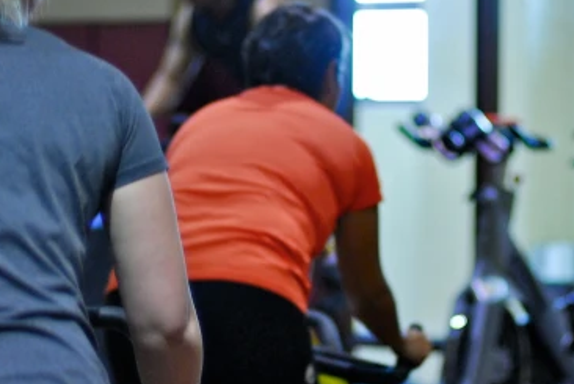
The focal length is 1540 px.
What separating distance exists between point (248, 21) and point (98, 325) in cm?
340

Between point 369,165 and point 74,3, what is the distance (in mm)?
4175

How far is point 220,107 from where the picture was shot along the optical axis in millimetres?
2924

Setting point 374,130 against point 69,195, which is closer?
point 69,195

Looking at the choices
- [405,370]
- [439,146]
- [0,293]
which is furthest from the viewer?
[439,146]

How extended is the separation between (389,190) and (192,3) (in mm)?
2353

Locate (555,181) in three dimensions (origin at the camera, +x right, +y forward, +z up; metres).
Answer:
(1.35, 7.85, 0.06)

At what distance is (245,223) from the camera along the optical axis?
2739mm

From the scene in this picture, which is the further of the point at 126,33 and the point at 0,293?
the point at 126,33

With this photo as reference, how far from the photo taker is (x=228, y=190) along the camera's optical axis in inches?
109

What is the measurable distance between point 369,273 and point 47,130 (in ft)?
4.65

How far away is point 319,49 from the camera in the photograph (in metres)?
2.90

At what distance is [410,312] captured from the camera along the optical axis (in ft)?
24.0

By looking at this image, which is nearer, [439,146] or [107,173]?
[107,173]

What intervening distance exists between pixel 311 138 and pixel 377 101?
167 inches

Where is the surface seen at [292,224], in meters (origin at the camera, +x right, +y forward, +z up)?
(0.01, 2.77, -0.06)

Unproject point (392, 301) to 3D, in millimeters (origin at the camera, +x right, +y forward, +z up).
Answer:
(197, 2891, -205)

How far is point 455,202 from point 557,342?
2.24 meters

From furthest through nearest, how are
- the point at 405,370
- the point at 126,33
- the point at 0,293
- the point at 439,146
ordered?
the point at 126,33 → the point at 439,146 → the point at 405,370 → the point at 0,293

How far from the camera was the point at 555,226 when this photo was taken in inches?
312

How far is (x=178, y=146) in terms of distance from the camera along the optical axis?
2.95 metres

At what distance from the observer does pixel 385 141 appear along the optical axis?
7.39 meters

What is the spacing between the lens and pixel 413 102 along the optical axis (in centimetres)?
713
